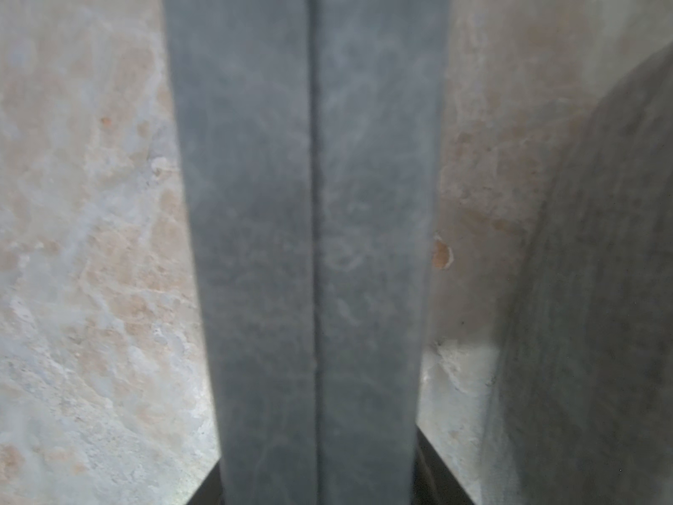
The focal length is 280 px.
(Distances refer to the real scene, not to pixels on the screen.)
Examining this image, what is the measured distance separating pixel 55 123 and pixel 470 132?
0.478 feet

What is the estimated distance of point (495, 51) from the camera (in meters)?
0.090

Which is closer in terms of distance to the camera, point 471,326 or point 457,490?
point 457,490

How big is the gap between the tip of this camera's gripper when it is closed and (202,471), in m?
0.087

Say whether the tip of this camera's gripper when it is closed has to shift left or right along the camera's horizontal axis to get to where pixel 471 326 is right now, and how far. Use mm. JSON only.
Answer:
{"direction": "right", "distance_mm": 54}

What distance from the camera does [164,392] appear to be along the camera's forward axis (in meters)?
0.123

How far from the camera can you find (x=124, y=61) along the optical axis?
0.314 feet

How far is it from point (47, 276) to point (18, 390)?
0.204 feet

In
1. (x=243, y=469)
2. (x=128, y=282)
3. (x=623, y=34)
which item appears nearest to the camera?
(x=243, y=469)

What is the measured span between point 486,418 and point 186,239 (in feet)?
0.457

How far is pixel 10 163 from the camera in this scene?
0.105 meters

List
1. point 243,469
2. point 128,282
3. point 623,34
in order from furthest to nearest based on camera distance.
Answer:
point 128,282, point 623,34, point 243,469

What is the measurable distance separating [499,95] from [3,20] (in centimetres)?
16.6

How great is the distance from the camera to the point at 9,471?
0.460ft

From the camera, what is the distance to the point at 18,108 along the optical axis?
101 mm

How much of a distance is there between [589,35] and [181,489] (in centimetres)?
23.4

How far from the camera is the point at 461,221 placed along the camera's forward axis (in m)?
0.101

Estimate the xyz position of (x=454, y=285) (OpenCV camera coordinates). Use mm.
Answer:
(44, 12, 107)

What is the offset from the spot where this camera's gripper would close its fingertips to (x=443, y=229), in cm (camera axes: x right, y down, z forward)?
(4.0, -6.1, 0.9)

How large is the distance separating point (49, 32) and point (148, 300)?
3.60 inches

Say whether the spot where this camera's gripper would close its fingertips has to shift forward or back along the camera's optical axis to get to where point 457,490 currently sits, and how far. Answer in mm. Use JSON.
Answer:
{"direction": "back", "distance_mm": 29}

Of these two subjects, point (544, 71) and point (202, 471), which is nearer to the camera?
point (544, 71)

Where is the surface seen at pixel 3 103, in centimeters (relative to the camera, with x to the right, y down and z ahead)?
(-12.0, -5.0, 10.1)

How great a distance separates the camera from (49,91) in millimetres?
99

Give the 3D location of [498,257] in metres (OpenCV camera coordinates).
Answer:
(0.058, 0.002, 0.104)

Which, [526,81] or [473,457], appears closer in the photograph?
[526,81]

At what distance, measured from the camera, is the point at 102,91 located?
0.098 metres
